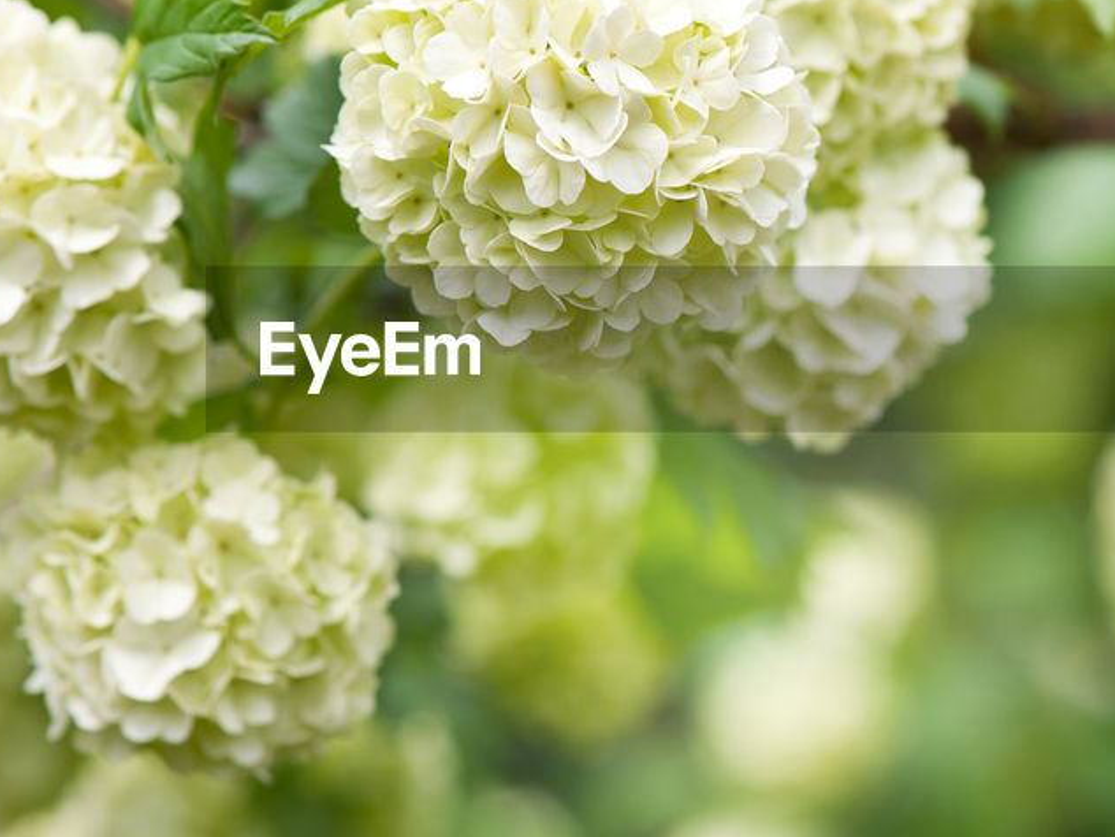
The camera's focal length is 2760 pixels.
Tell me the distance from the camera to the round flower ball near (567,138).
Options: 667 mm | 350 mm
350 mm
